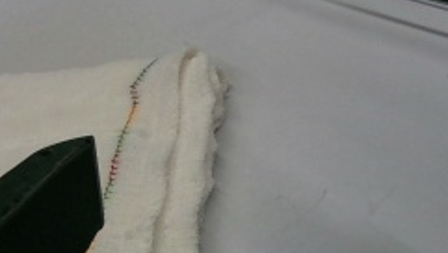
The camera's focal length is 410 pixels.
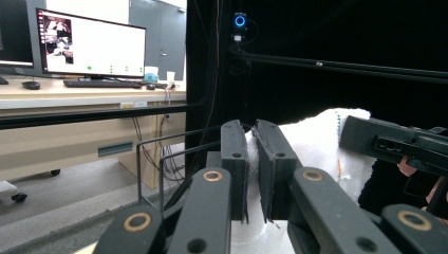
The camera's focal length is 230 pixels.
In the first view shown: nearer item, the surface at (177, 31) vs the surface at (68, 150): surface at (68, 150)
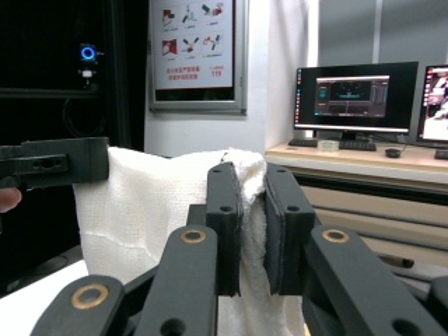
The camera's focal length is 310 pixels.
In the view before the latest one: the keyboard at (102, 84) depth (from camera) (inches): 57
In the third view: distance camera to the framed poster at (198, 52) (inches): 63
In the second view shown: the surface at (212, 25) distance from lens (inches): 51
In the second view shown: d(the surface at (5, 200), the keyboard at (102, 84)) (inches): 37
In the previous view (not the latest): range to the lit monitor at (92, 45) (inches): 58
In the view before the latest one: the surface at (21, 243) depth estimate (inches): 45
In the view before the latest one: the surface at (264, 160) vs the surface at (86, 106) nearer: surface at (264, 160)
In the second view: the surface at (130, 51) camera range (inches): 64
